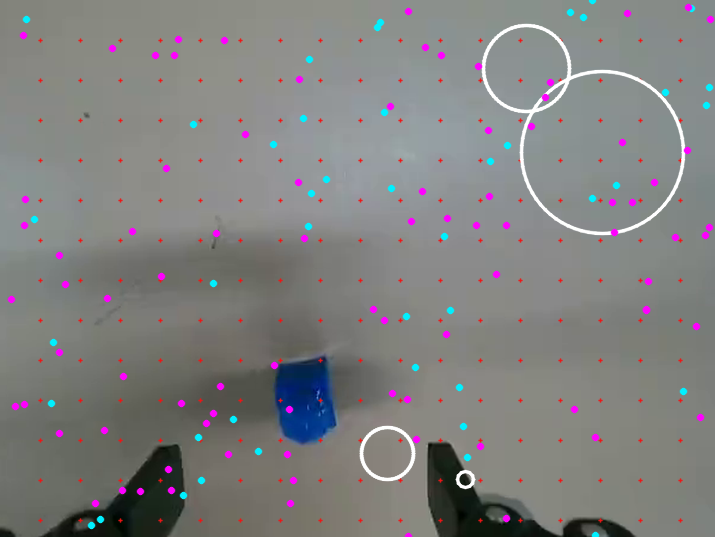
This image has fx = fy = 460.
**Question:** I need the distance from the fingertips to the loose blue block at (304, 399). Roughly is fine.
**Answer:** 4 in away.

